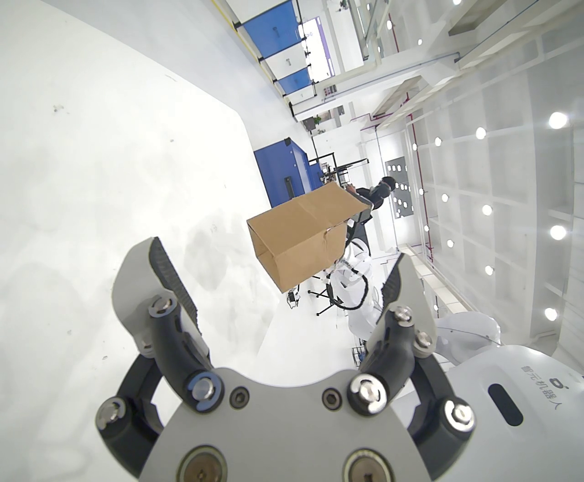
The photo places point [136, 298] at a depth of 8 cm.
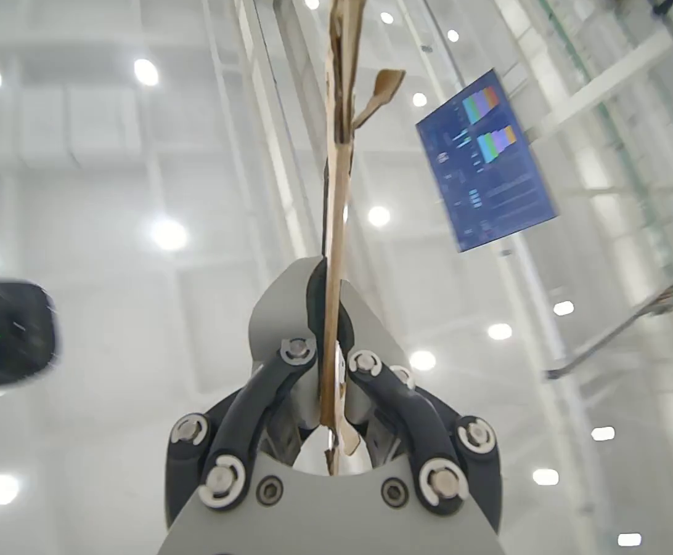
The photo places point [118, 20] at a depth of 450 cm.
